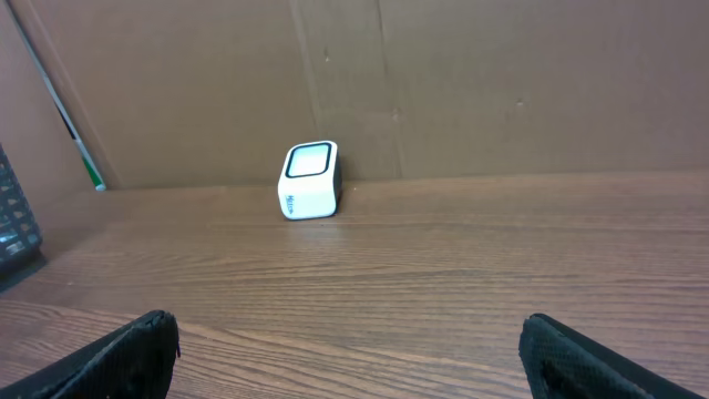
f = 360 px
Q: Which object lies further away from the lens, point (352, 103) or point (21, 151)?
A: point (21, 151)
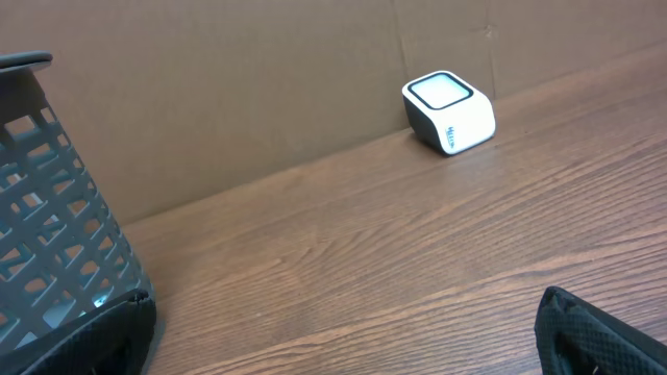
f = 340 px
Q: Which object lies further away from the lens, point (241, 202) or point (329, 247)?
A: point (241, 202)
